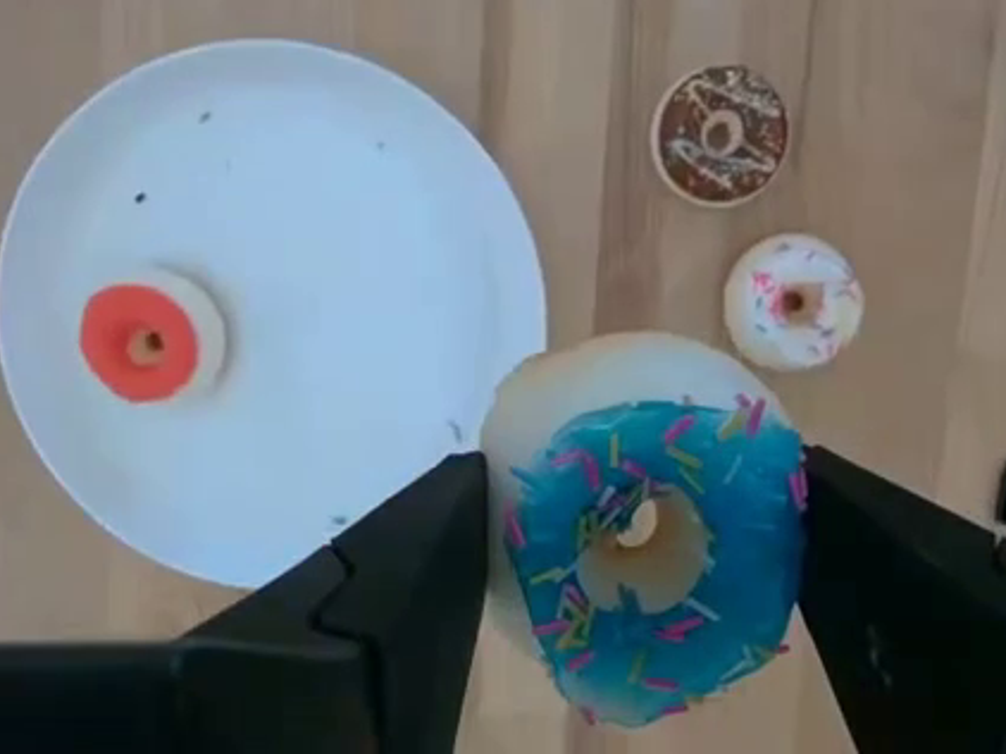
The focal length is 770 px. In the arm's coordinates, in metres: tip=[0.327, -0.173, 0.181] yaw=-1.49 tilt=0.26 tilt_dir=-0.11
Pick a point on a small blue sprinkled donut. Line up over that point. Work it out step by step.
Small blue sprinkled donut: pixel (651, 540)
Where the gripper would land: (627, 466)
Error right in the picture ≈ 0.001 m
Error up in the picture ≈ -0.008 m
Picture right, in the arm's axes = (cos(yaw), sin(yaw)) = (cos(-1.49), sin(-1.49)) = (0.081, -0.997)
Picture up, in the arm's axes = (-sin(yaw), cos(yaw)) = (0.997, 0.081)
Move = error right × picture right + error up × picture up = 0.001 × (0.081, -0.997) + (-0.008) × (0.997, 0.081) = (-0.008, -0.002) m
New position = tip + move = (0.327, -0.173) + (-0.008, -0.002) = (0.319, -0.175) m
Distance to move = √((-0.008)² + (-0.002)²) = 0.008 m
Lined up to begin with (within 0.02 m)? 0.008 < 0.02, so yes
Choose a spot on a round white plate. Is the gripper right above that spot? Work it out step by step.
Round white plate: pixel (339, 280)
Where the gripper would land: (627, 466)
Error right in the picture ≈ -0.083 m
Error up in the picture ≈ 0.022 m
Picture right, in the arm's axes = (cos(yaw), sin(yaw)) = (cos(-1.49), sin(-1.49)) = (0.081, -0.997)
Picture up, in the arm's axes = (-sin(yaw), cos(yaw)) = (0.997, 0.081)
Move = error right × picture right + error up × picture up = -0.083 × (0.081, -0.997) + 0.022 × (0.997, 0.081) = (0.015, 0.085) m
New position = tip + move = (0.327, -0.173) + (0.015, 0.085) = (0.342, -0.088) m
Distance to move = √(0.015² + 0.085²) = 0.086 m
Lined up (within 0.02 m)? 0.086 ≥ 0.02, so no
